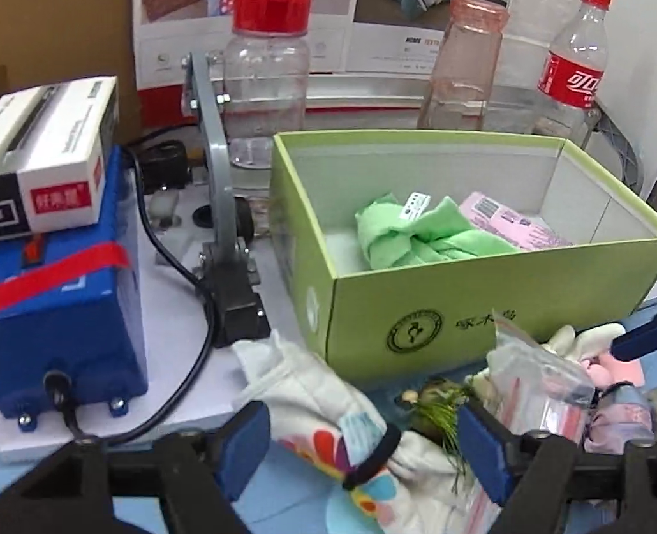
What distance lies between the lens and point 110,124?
298 millimetres

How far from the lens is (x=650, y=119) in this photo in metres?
0.44

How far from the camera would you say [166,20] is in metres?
0.36

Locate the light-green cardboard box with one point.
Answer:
(486,312)

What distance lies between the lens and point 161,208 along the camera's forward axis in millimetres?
390

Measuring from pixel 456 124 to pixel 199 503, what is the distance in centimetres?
40.4

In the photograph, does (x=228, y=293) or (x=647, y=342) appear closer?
(x=647, y=342)

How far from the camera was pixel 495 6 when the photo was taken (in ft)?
1.14

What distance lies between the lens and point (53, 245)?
233 millimetres

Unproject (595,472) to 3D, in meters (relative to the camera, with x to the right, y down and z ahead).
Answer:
(0.055, 0.042, 0.081)

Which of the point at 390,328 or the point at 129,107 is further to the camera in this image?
the point at 129,107

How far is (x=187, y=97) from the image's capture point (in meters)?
0.36

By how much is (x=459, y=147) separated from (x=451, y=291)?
180 millimetres

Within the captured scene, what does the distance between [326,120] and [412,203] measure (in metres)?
0.14

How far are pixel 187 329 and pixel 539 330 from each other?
243 mm

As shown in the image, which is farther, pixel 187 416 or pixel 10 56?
pixel 10 56

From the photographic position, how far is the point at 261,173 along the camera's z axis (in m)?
0.38

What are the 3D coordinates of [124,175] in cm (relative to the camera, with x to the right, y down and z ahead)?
(-15.6, -7.1, 33.5)

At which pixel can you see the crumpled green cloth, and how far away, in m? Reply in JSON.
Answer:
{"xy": [422, 238], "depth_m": 0.328}
